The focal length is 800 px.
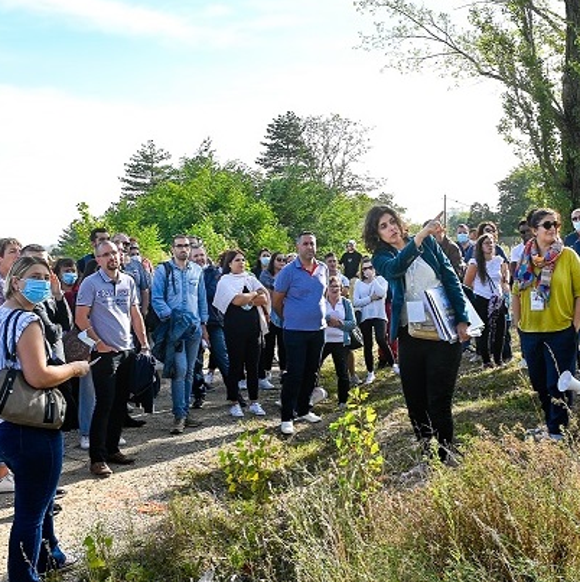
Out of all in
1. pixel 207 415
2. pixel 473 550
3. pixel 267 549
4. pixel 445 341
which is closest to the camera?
pixel 473 550

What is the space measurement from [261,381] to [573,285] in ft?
20.3

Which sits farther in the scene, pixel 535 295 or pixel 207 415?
pixel 207 415

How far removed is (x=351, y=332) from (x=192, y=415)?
223 centimetres

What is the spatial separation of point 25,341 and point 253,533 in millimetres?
1773

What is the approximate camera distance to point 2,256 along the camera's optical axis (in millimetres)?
6352

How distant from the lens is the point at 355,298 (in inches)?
457

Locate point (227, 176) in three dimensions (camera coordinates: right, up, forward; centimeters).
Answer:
(-252, 458, 3196)

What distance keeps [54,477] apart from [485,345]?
8143mm

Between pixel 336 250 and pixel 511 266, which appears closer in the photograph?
pixel 511 266

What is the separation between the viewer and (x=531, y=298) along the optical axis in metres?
6.53

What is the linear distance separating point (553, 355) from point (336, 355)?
386 cm

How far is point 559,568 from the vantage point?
370 centimetres

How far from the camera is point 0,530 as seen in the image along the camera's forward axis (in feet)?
19.6

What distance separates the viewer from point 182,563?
467 centimetres

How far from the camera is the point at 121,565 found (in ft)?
15.7

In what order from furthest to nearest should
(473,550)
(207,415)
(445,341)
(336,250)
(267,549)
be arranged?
(336,250), (207,415), (445,341), (267,549), (473,550)

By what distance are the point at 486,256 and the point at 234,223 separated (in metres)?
18.6

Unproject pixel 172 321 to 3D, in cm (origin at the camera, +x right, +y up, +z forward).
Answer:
(-129, -33, 886)

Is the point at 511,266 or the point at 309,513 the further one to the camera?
the point at 511,266

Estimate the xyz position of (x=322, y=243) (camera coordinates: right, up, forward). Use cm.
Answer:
(140, 205, 3429)

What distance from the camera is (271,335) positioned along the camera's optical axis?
1179 centimetres

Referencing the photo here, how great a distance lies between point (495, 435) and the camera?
7.44m
